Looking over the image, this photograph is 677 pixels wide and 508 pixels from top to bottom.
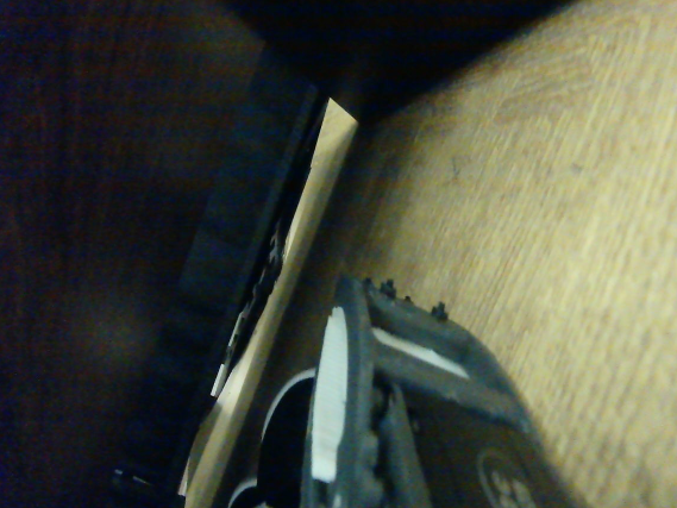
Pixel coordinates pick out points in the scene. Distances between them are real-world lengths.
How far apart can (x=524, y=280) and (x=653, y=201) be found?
27 mm

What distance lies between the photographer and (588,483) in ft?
0.189

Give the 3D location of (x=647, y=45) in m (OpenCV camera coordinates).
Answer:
(0.062, -0.042, 0.071)

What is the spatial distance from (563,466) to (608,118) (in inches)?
2.62

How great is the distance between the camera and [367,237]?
17.8cm

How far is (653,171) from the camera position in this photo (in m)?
0.063

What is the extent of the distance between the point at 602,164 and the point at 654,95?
0.048ft

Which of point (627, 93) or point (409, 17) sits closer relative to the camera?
point (627, 93)

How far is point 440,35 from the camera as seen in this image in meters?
0.144

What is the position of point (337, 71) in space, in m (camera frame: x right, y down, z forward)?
(-0.001, -0.117, 0.220)

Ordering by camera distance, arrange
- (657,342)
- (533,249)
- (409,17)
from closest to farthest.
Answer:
(657,342)
(533,249)
(409,17)

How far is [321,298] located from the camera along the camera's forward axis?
218 millimetres

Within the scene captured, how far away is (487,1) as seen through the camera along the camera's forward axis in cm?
11.7

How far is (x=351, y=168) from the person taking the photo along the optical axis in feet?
0.843

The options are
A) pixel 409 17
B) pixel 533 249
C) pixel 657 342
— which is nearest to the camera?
pixel 657 342

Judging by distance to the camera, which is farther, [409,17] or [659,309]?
[409,17]

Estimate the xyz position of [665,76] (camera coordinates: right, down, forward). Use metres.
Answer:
(0.061, -0.033, 0.066)

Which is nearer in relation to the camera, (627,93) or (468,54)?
(627,93)

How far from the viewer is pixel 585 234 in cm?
7.0

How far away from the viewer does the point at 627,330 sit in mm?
59

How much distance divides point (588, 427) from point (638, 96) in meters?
0.062
